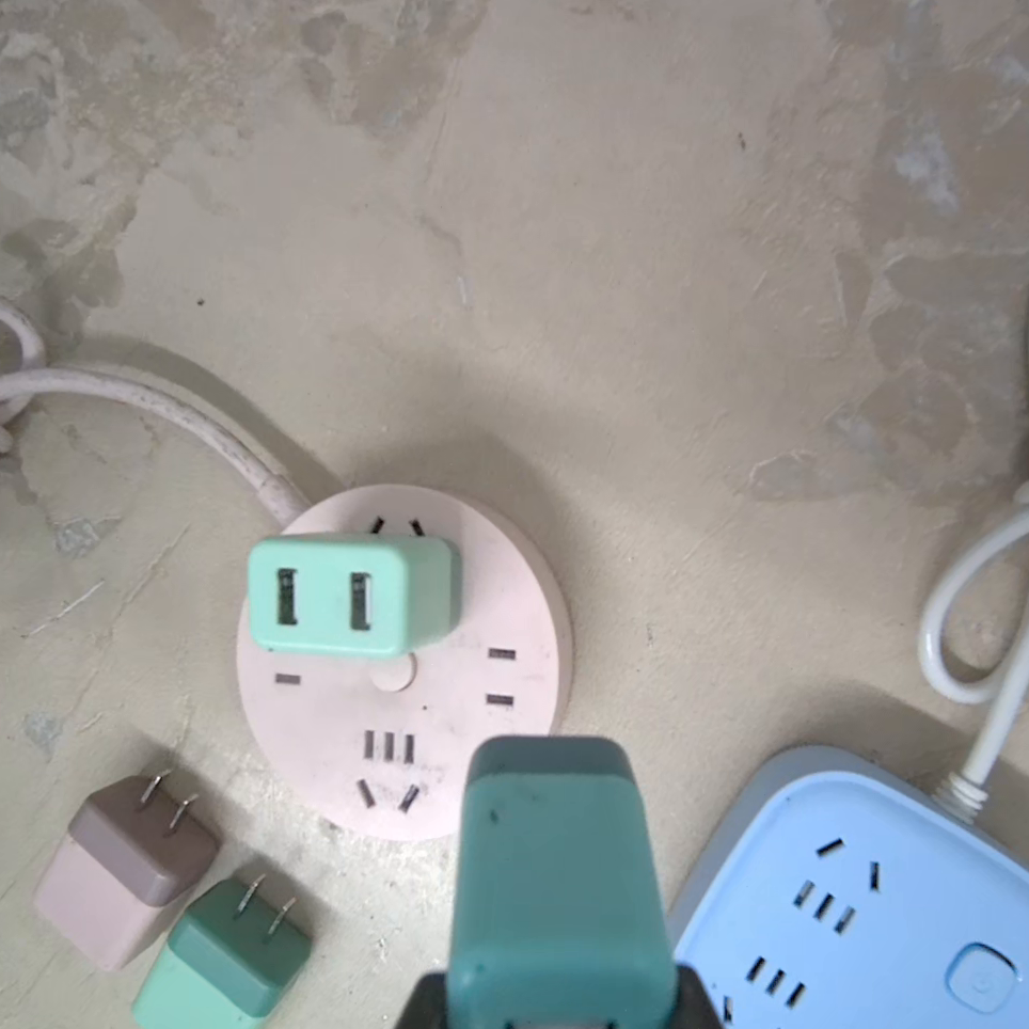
Which direction, right or left, would a robot push the teal plug at (560, 980) to get it to the green plug at (234, 953)? Answer: left
Does the pink plug at (133, 855) measure narrower than 20 mm? Answer: no
To reach where the green plug at (234, 953) sits, must the teal plug at (560, 980) move closer to the camera or farther from the camera? Answer: farther
